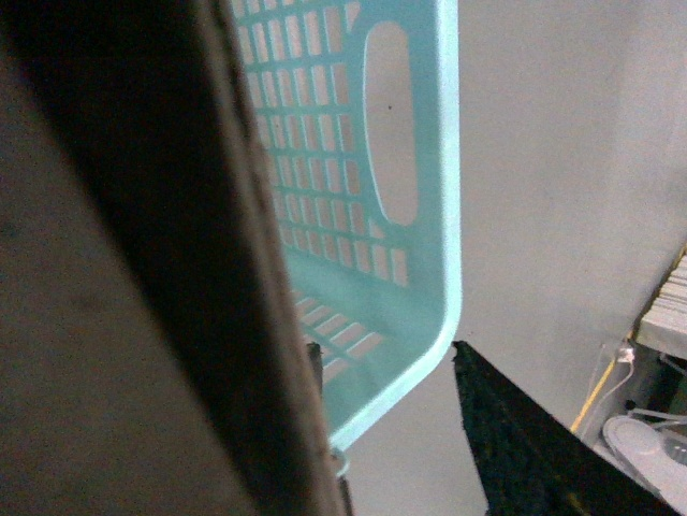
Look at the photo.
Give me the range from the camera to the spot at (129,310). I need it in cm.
From where the picture was taken, the spot at (129,310) is about 10.3 cm away.
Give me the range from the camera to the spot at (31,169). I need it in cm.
From where the picture was taken, the spot at (31,169) is about 9.3 cm away.
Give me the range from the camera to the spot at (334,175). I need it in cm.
From where the picture was taken, the spot at (334,175) is about 27.7 cm away.
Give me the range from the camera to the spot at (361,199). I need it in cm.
From where the picture was taken, the spot at (361,199) is about 27.5 cm away.
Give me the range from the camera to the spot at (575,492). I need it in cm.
From where the picture was taken, the spot at (575,492) is about 6.1 cm away.
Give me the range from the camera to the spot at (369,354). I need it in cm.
From where the picture was taken, the spot at (369,354) is about 27.5 cm away.
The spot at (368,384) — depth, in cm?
From the viewpoint of this photo, the spot at (368,384) is 25.3 cm away.
